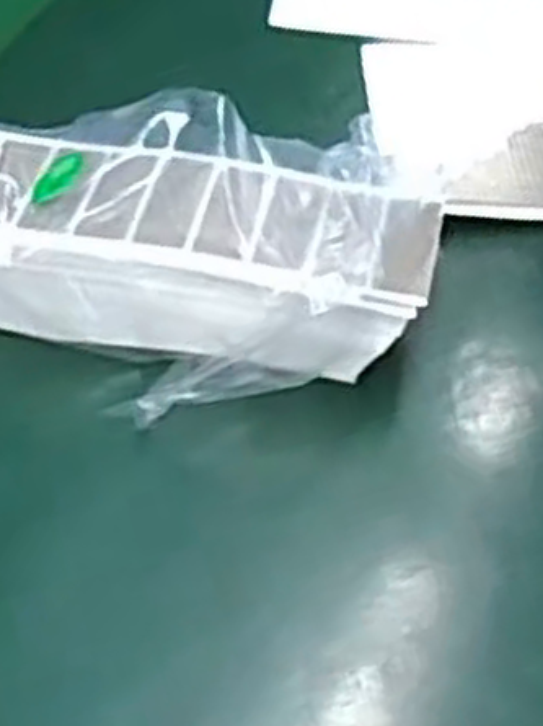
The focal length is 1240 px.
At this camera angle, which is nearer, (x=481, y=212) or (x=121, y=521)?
(x=121, y=521)

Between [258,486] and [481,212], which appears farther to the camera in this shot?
[481,212]

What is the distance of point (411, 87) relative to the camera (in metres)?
0.576

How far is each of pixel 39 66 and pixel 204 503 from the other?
0.867 ft

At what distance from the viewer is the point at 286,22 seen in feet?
2.015

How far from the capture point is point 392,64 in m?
0.585

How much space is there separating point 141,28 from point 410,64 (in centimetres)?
13.6

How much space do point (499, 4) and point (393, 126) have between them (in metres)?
0.111

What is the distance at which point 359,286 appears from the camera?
0.429 metres

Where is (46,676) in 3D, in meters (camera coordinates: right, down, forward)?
(-0.070, 0.097, 0.388)

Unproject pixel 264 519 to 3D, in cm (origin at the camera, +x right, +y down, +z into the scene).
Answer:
(-0.2, 5.4, 43.0)

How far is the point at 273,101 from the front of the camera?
57.8 centimetres

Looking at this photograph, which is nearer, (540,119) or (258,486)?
(258,486)

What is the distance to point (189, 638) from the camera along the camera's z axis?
40.1 cm

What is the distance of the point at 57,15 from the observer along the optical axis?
0.622 m

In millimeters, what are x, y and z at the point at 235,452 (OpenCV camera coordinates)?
(-13, 32, 444)

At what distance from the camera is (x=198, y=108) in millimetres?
457

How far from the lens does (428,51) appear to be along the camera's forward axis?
593 millimetres

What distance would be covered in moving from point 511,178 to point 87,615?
262mm

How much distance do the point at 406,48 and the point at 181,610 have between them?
0.312 m

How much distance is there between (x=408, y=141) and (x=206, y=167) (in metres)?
0.129
